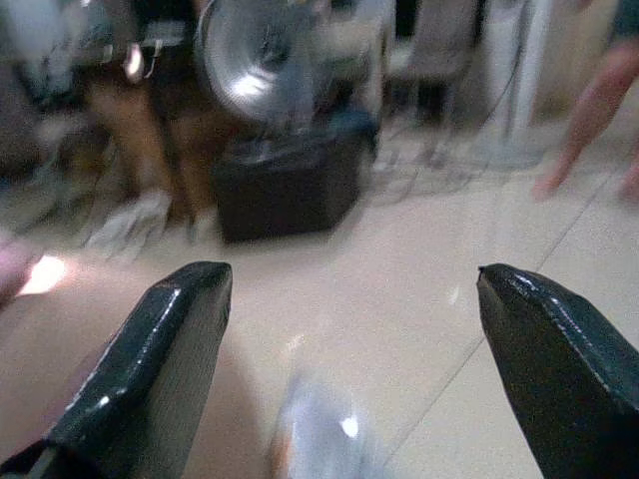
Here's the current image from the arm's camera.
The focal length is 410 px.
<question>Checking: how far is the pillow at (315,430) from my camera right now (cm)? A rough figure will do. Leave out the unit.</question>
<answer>42</answer>
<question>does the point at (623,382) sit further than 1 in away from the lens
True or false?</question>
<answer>True.</answer>
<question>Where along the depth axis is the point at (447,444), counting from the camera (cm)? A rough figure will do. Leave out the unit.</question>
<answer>76</answer>
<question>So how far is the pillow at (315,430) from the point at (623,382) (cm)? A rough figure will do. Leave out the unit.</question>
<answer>41</answer>
